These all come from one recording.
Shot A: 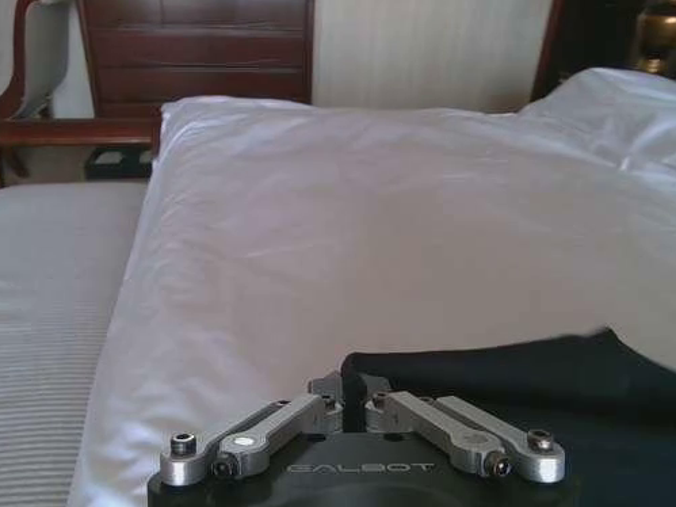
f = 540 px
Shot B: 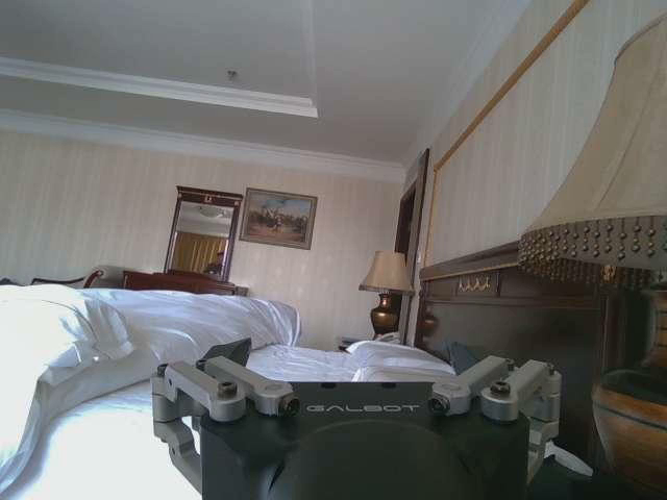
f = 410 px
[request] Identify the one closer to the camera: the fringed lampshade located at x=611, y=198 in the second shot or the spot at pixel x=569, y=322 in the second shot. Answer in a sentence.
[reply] Of the fringed lampshade located at x=611, y=198 in the second shot and the spot at pixel x=569, y=322 in the second shot, nearest the camera position is the fringed lampshade located at x=611, y=198 in the second shot.
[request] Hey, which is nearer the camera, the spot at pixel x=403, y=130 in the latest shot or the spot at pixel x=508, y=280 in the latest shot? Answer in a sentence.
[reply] Depth-wise, of the spot at pixel x=403, y=130 in the latest shot and the spot at pixel x=508, y=280 in the latest shot, the nearer is the spot at pixel x=508, y=280 in the latest shot.
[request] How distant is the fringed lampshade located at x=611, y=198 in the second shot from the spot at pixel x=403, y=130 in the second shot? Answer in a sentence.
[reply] The segment joining the spot at pixel x=403, y=130 in the second shot and the fringed lampshade located at x=611, y=198 in the second shot has a length of 3.49 m.
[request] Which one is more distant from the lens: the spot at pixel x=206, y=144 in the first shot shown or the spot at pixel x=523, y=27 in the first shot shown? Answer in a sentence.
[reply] Ranking the spot at pixel x=206, y=144 in the first shot shown and the spot at pixel x=523, y=27 in the first shot shown by depth, the farther comes out as the spot at pixel x=523, y=27 in the first shot shown.
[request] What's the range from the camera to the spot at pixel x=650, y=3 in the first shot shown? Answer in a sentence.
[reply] The distance between the lens and the spot at pixel x=650, y=3 in the first shot shown is 2.29 m.
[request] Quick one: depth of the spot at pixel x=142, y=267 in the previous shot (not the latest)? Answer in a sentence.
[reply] The camera sees the spot at pixel x=142, y=267 in the previous shot (not the latest) at a depth of 0.73 m.
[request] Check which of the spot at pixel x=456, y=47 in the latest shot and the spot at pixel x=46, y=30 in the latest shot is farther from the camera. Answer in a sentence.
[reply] Seen from the camera, of the spot at pixel x=456, y=47 in the latest shot and the spot at pixel x=46, y=30 in the latest shot the further one is the spot at pixel x=46, y=30 in the latest shot.
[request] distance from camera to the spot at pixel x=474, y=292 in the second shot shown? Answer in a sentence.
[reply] Seen from the camera, the spot at pixel x=474, y=292 in the second shot shown lies at a depth of 1.76 m.
